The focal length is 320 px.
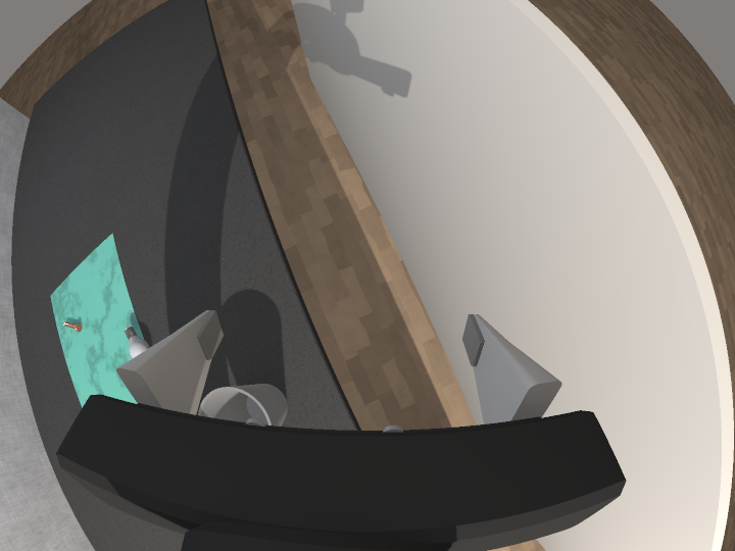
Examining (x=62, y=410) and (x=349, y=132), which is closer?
(x=62, y=410)

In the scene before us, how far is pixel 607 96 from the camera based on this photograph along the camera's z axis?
135 millimetres

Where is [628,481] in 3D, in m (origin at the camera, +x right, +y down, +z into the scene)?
(0.284, 0.224, 0.210)

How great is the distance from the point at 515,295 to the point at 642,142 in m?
0.267

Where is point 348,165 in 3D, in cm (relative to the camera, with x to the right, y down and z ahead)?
(-6.9, -40.3, 112.0)

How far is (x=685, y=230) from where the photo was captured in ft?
0.391

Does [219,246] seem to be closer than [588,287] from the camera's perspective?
No

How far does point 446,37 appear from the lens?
0.808ft

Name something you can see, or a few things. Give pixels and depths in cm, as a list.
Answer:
- bulb (135, 342): 36.1 cm
- bolt (75, 327): 38.0 cm
- cup (244, 405): 36.4 cm

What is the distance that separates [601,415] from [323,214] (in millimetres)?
999

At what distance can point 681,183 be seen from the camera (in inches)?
43.23

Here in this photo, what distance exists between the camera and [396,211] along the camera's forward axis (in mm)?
828

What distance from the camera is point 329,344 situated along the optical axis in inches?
39.93

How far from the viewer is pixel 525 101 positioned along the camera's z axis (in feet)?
0.667

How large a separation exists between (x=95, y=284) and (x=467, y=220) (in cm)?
61.5

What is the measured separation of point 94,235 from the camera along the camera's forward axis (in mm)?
423

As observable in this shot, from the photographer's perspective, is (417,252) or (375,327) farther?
(375,327)

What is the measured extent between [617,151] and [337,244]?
962 mm
